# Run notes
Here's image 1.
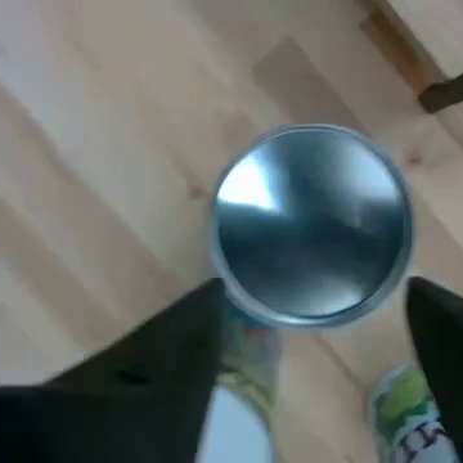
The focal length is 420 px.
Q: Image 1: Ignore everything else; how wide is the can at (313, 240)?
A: roughly 0.07 metres
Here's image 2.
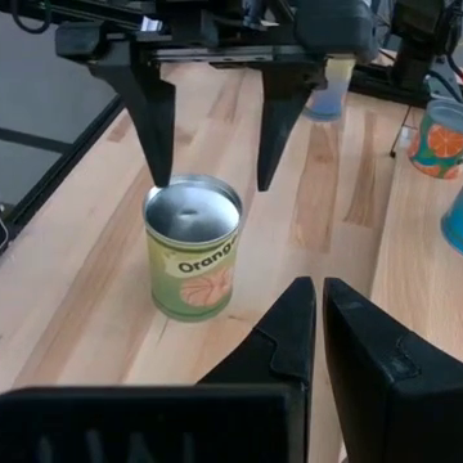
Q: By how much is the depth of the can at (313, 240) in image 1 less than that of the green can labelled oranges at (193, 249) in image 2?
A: 0.13 metres
